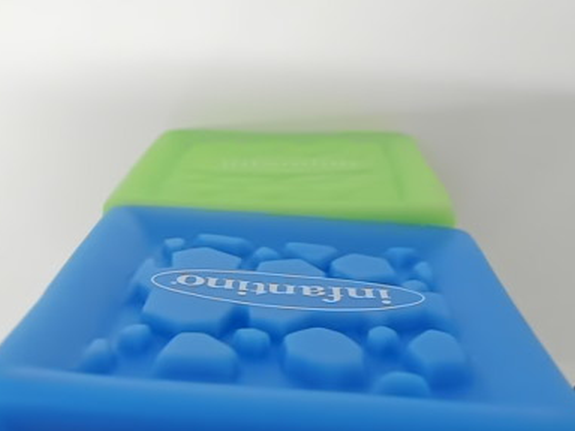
Pixel x=238, y=39 is how far from the camera? Answer: ~152 millimeters
Please give distance of pixel x=291, y=2 from pixel x=487, y=95. Answer: ~44 millimeters
Of pixel x=487, y=95 and pixel x=222, y=377, which sits deeper in the scene? Answer: pixel x=487, y=95
